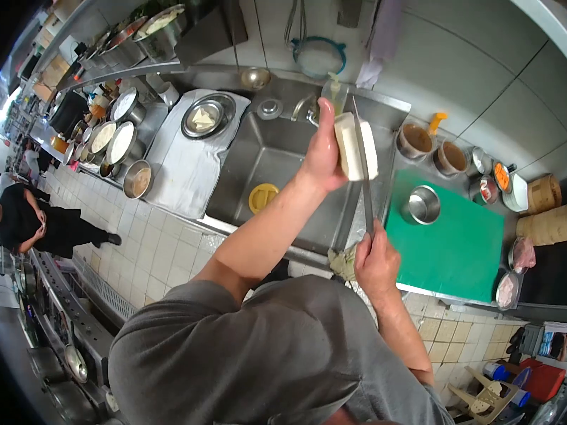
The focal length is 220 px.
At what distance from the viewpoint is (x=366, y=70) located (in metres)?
0.512

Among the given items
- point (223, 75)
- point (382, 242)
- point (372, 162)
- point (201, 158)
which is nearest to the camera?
point (372, 162)

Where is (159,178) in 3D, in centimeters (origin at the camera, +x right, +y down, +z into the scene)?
(-55.2, -14.7, 85.0)

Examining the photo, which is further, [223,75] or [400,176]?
[223,75]

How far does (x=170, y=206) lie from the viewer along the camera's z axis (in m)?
0.799

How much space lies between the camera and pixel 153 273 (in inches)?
71.51

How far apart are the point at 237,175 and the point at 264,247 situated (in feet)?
2.331

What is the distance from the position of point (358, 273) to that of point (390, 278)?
0.061 m

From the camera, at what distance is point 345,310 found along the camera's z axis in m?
0.321

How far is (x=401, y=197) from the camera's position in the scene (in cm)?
67.6

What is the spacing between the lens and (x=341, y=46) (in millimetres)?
513

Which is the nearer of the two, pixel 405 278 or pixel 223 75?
pixel 405 278

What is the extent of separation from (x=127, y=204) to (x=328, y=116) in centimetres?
266.8

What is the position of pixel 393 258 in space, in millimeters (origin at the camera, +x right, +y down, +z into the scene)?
(188, 81, 336)

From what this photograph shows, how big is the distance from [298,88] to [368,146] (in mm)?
729

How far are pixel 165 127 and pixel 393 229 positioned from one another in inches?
42.44

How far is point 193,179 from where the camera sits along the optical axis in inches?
31.88

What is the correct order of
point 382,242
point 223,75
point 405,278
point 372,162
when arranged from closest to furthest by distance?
point 372,162 < point 382,242 < point 405,278 < point 223,75

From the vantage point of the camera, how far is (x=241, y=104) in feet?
2.748

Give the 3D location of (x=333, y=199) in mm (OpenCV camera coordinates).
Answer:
(240, -64, 1041)

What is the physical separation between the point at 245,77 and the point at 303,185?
0.606m

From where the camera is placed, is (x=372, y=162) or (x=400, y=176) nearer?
(x=372, y=162)

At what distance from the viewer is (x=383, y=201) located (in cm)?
70.4
